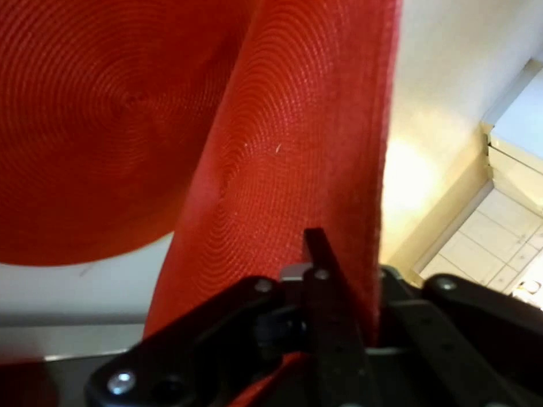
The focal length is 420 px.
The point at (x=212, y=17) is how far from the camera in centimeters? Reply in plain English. Roughly 34.8 centimetres.
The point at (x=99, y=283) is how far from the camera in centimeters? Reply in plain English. Roughly 46.5 centimetres.
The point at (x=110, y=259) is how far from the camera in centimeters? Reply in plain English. Roughly 45.2 centimetres.
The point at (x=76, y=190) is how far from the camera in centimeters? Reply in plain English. Roughly 36.7 centimetres.
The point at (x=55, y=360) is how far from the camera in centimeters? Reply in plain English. Roughly 43.5 centimetres.
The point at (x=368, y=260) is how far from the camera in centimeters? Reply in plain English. Roughly 13.6 centimetres.
